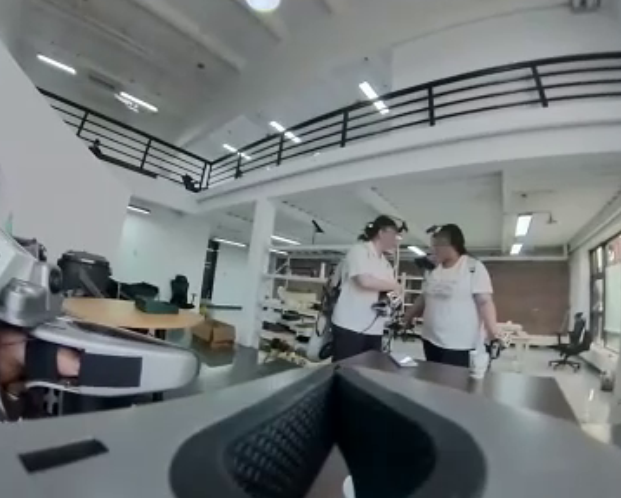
[request] i need the depth for the spot at (370, 113)
(A) 84.7 feet
(B) 21.3 feet
(C) 10.7 feet
(D) 42.5 feet
[reply] C
[request] Let me know the depth of the spot at (512, 366).
(A) 11.0 feet
(B) 22.3 feet
(C) 44.9 feet
(D) 5.5 feet
[reply] A
[request] Which of the spot at (519, 172) and the spot at (158, 375) is at the greater distance from the camera?
(A) the spot at (158, 375)
(B) the spot at (519, 172)
[reply] B
[request] What's the difference between how far the spot at (226, 214) is and how far the spot at (368, 59) is from the camera?
(A) 4.4 feet
(B) 7.0 feet
(C) 11.3 feet
[reply] B
[request] How much distance separates the camera from the spot at (103, 212)?
(A) 16.1 feet
(B) 9.8 feet
[reply] B
[request] I want to know how far the spot at (512, 366) is from the spot at (158, 375).
(A) 16.5 feet
(B) 8.9 feet
(C) 30.7 feet
(D) 4.8 feet
[reply] A
